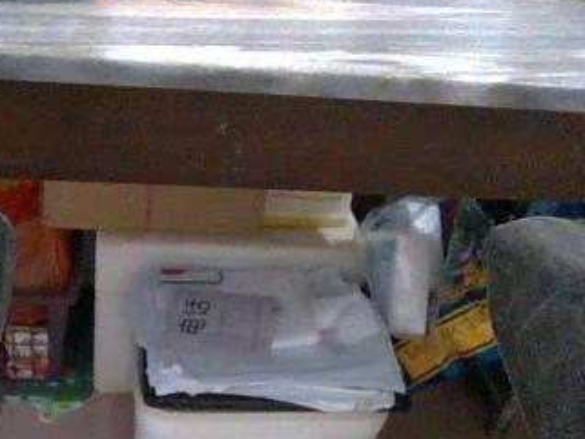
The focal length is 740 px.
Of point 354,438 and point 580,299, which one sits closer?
point 580,299

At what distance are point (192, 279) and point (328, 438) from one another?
256 millimetres

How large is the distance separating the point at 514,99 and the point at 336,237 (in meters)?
0.619

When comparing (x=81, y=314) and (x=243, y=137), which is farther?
(x=81, y=314)

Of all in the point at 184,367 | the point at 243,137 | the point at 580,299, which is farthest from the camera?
the point at 184,367

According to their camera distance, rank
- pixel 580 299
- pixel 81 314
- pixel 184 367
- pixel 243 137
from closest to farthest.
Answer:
pixel 580 299 < pixel 243 137 < pixel 184 367 < pixel 81 314

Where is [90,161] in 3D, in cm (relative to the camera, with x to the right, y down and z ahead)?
(-12.5, -3.6, 44.6)

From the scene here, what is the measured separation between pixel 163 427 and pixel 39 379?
0.314 m

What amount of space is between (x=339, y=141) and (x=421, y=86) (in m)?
0.068

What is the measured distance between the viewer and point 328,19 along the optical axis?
499mm

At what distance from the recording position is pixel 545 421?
90mm

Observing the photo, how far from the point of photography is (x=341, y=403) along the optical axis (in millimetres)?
858

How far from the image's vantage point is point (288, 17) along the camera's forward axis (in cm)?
49.1

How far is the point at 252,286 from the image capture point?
37.43 inches

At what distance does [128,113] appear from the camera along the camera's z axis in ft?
1.421

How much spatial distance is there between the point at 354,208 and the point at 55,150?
2.375 ft

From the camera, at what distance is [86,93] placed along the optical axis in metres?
0.420

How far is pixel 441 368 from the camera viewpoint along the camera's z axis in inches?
40.63

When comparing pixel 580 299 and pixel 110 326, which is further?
pixel 110 326

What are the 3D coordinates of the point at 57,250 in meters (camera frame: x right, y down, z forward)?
(-0.327, 0.043, 1.000)

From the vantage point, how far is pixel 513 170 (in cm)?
50.8

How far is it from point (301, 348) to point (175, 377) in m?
0.156

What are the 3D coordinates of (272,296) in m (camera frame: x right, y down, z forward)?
(-0.026, 0.096, 0.940)
